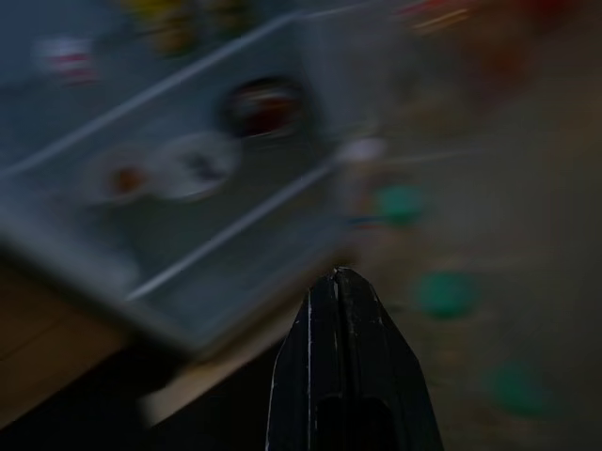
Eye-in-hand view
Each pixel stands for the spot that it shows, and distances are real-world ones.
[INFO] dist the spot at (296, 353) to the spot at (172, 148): 54 cm.
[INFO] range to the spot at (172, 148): 56 cm.
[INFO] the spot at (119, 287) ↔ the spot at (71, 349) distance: 41 cm.
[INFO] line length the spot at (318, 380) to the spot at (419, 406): 2 cm.
